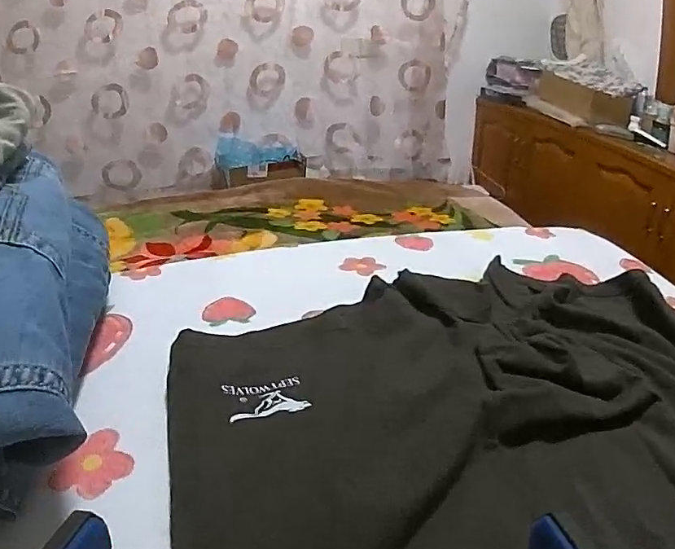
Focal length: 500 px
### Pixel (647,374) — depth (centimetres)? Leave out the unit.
25.8

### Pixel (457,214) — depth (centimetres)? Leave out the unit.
128.0

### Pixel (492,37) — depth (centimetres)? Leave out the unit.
197.2

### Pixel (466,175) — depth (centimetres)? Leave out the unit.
220.2

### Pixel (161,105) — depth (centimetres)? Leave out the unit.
173.7

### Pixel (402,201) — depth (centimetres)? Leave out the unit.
131.6

